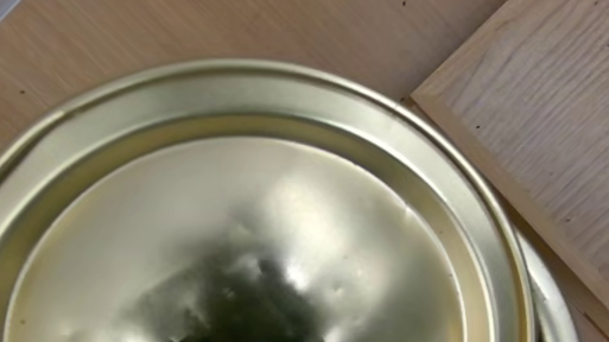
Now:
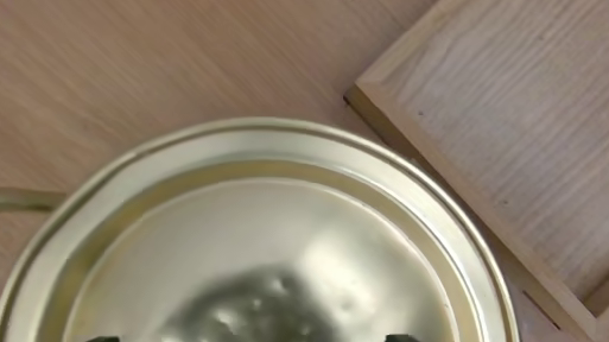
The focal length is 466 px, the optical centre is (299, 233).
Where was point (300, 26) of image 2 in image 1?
[349, 35]
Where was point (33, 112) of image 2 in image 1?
hidden
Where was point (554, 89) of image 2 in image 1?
out of view
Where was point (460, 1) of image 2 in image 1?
[523, 7]
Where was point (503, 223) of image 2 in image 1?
[569, 245]
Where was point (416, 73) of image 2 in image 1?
[473, 83]
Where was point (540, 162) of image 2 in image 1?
[606, 177]
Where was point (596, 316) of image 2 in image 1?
out of view
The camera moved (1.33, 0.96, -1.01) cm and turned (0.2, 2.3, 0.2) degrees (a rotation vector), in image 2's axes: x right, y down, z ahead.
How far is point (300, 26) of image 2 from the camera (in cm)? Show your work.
Match in image 1: (349, 35)
Lens distortion: small
Corrected for the turn = (349, 35) rotated by (-0.2, -2.3, -0.2) degrees = (329, 37)
Parallax in x = 329 - 300 = 29 px
Pixels from centre = 329 - 299 = 30 px
Depth = (focal length * move right - pixels from centre * move ahead) / parallax = (466 * 1.33 - 30 * (-1.01)) / 29 = (619.78 - (-30.3)) / 29 = 650.08 / 29 = 22.4 cm
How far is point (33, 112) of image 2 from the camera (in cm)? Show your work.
Match in image 1: hidden, so can't triangulate
Estimated depth ~ 21.0 cm
